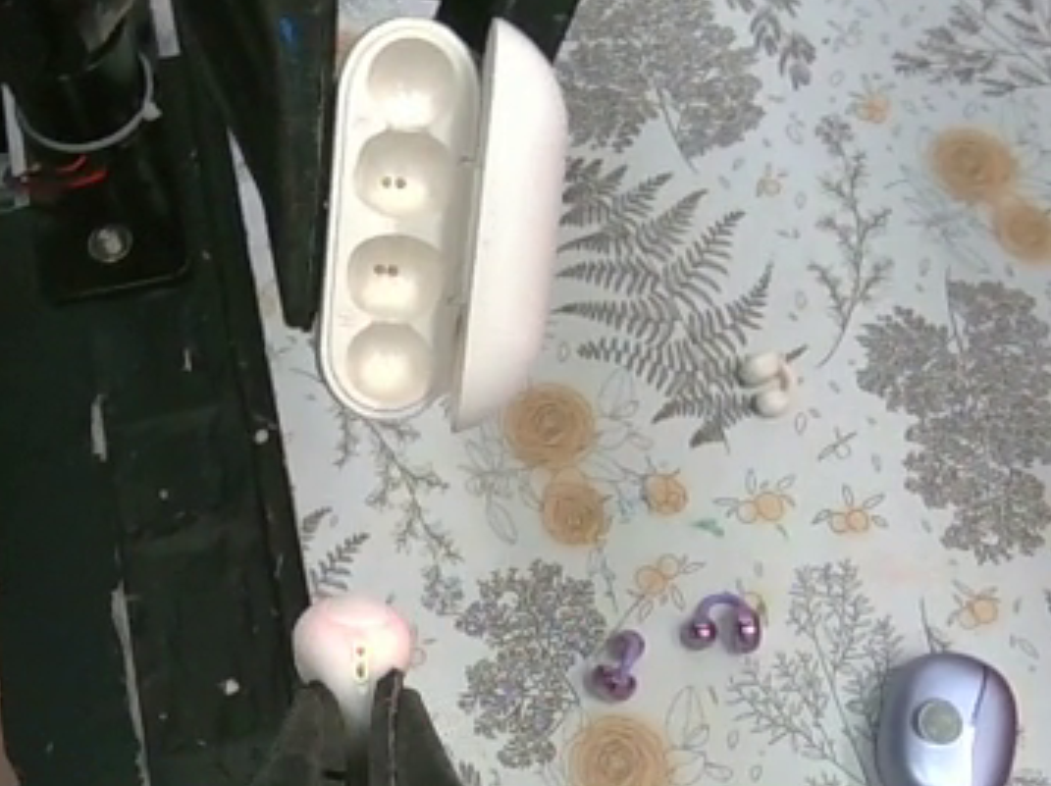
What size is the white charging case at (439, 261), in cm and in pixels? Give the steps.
Real size ≈ 6.0 cm
Edges: (426, 404), (459, 43)
Size in pixels = √((459 − 426)² + (404 − 43)²) = 363 px
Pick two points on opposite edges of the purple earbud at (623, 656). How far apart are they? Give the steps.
Real size ≈ 2.8 cm
Edges: (604, 697), (635, 634)
Size in pixels = √((635 − 604)² + (697 − 634)²) = 70 px
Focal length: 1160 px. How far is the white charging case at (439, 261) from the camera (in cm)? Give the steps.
Distance = focal length × real size / size in pixels = 1160 × 6.0 / 363 = 19.2 cm
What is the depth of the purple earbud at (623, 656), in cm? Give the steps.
Distance = focal length × real size / size in pixels = 1160 × 2.8 / 70 = 46.4 cm
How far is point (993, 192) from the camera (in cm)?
52.4
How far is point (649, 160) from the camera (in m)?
0.54
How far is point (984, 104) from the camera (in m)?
0.54
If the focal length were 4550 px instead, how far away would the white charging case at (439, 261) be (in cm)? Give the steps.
Distance = focal length × real size / size in pixels = 4550 × 6.0 / 363 = 75.2 cm
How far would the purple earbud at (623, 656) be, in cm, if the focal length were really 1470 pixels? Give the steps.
Distance = focal length × real size / size in pixels = 1470 × 2.8 / 70 = 58.8 cm
